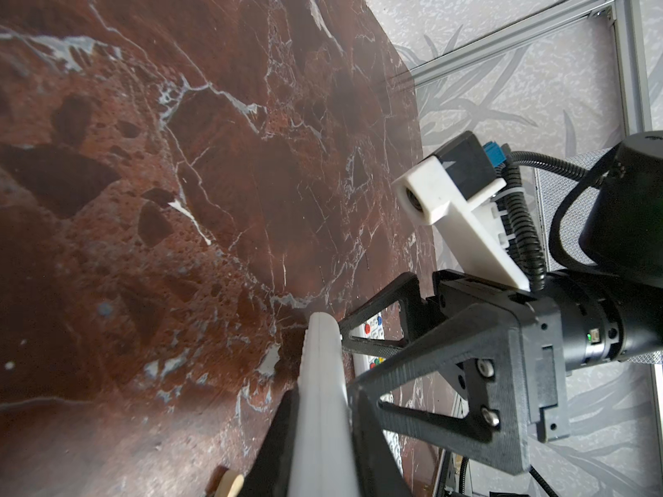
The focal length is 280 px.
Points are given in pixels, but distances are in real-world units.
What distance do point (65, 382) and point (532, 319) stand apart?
0.179 metres

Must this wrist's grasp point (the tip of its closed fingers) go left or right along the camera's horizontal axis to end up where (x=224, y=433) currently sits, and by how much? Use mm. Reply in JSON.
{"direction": "left", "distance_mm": 52}

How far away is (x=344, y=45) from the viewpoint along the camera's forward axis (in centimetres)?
32.1

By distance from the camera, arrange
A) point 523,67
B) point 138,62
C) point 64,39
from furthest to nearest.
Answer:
point 523,67 → point 138,62 → point 64,39

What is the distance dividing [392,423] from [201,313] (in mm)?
104

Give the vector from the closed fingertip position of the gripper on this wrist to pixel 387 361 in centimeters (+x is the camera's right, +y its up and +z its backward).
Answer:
(2.9, 0.0, -3.9)

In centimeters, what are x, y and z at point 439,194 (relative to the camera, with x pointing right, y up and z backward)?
(5.7, 2.7, -14.9)

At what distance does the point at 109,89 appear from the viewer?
0.366 ft

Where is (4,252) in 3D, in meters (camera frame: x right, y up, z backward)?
(-0.100, -0.001, -0.083)

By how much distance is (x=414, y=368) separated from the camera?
126 millimetres

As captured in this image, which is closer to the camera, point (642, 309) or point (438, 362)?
point (438, 362)

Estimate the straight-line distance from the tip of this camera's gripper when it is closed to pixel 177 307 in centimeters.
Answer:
8.0

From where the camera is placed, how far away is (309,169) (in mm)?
232

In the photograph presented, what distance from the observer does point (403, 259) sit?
0.434m

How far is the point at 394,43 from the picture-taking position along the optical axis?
574 mm

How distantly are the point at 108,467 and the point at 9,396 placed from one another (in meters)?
0.041

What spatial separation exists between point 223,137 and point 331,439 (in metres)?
0.151

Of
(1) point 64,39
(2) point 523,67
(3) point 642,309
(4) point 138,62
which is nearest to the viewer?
(1) point 64,39

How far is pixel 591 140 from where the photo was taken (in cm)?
56.1

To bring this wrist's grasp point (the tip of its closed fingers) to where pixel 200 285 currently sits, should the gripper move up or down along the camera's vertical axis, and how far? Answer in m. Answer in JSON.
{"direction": "up", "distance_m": 0.033}

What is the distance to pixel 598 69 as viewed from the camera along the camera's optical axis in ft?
1.784

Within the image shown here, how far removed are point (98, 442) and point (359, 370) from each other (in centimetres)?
19.4

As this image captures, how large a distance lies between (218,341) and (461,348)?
11.7 cm

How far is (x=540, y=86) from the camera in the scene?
0.588 m

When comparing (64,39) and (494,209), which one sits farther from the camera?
(494,209)

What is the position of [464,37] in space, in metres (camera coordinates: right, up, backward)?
(0.282, 0.419, -0.596)

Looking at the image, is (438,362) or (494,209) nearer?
(438,362)
